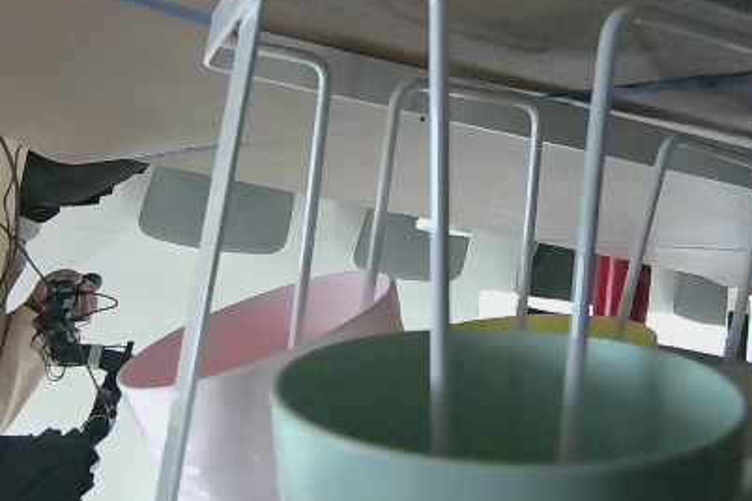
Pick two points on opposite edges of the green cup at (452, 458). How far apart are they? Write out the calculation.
Real span ≈ 6.8 cm
Opposite edges: (277, 458), (741, 458)
Span in the image = 741 − 277 = 464 px
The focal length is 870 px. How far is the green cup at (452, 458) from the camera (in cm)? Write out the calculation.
Distance from the camera = focal length × real span ÷ span in the image = 870 × 6.8 ÷ 464 = 12.8 cm
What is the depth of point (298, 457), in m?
0.127
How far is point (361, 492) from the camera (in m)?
0.118
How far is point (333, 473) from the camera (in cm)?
12.1
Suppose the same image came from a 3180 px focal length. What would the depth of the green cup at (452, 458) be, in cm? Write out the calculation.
Distance from the camera = focal length × real span ÷ span in the image = 3180 × 6.8 ÷ 464 = 46.6 cm
